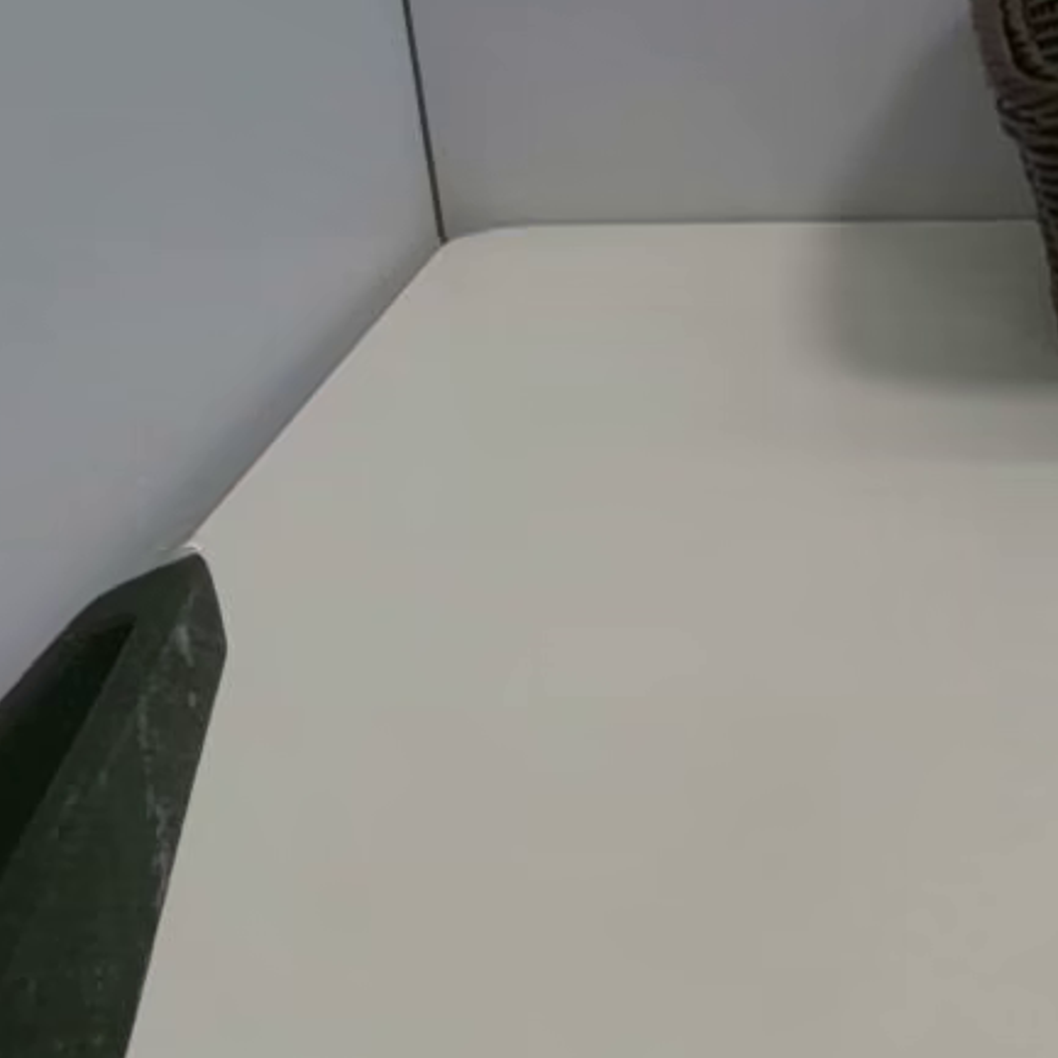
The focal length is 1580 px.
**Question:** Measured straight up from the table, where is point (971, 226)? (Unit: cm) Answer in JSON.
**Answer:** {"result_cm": 0.0}

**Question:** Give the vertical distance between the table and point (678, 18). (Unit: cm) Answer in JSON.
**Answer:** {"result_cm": 8.2}

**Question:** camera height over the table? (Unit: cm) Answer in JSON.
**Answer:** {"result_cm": 20.8}

